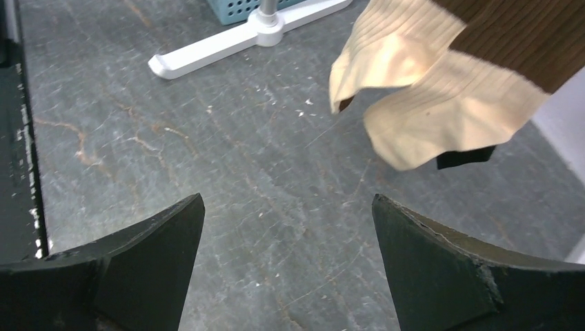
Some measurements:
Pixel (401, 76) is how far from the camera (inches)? 9.0in
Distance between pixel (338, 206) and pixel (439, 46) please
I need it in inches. 8.7in
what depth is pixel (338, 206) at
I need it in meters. 0.382m
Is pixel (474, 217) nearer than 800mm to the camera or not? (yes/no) yes
